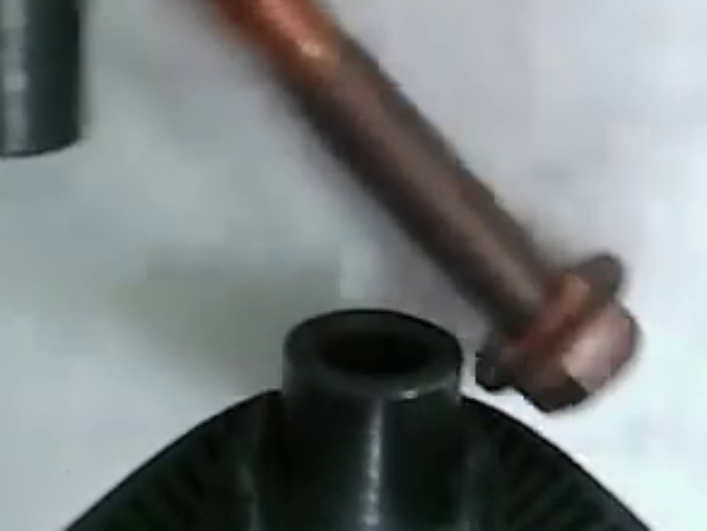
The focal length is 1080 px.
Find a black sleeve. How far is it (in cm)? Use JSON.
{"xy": [372, 510], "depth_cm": 11.6}
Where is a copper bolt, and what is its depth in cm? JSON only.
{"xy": [334, 100], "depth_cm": 11.2}
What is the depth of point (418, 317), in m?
0.13
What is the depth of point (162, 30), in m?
0.12
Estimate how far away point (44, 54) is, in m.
0.10
